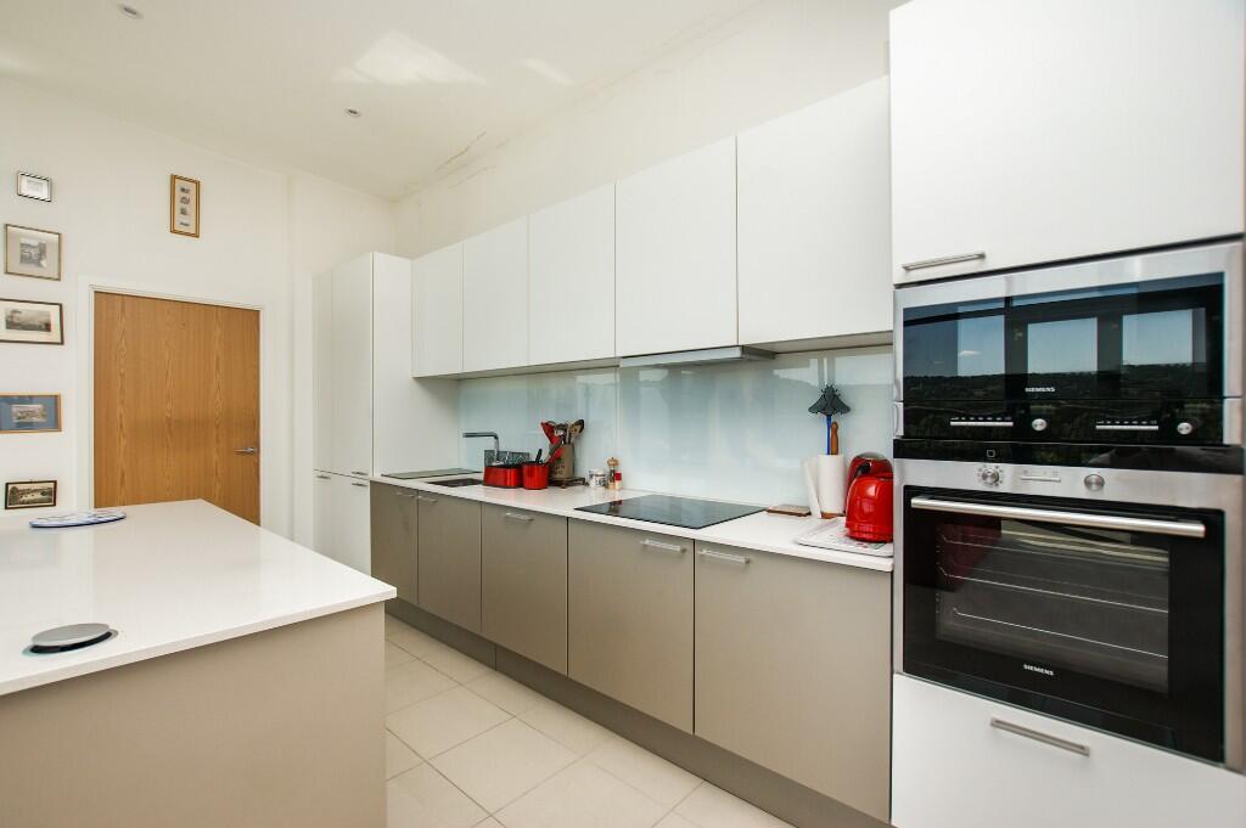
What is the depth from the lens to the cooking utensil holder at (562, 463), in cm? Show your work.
Opposite edges: (563, 445), (561, 483)
True span across the view ≈ 21.2 cm
Apparent span = sqrt((563 - 561)^2 + (483 - 445)^2) = 38 px
Focal length ≈ 520 px
Distance from the camera = focal length * true span / apparent span = 520 * 21.2 / 38 = 290.1 cm
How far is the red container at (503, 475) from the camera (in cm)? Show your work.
Opposite edges: (483, 476), (522, 476)
True span across the view ≈ 22.2 cm
Apparent span = 522 - 483 = 39 px
Distance from the camera = focal length * true span / apparent span = 520 * 22.2 / 39 = 296.0 cm
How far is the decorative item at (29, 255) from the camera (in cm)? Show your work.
Opposite edges: (4, 252), (62, 252)
True span across the view ≈ 32.7 cm
Apparent span = 62 - 4 = 58 px
Distance from the camera = focal length * true span / apparent span = 520 * 32.7 / 58 = 293.2 cm
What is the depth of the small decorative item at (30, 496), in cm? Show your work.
Opposite edges: (3, 496), (57, 492)
True span across the view ≈ 29.6 cm
Apparent span = sqrt((57 - 3)^2 + (496 - 492)^2) = 54 px
Distance from the camera = focal length * true span / apparent span = 520 * 29.6 / 54 = 285.0 cm
